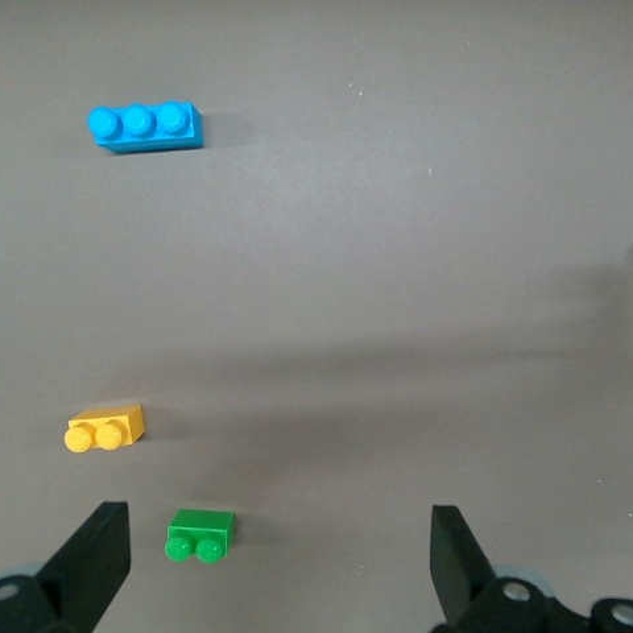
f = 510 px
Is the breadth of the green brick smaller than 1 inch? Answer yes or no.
No

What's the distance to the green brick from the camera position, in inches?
20.7 inches

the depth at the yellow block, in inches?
19.7 inches

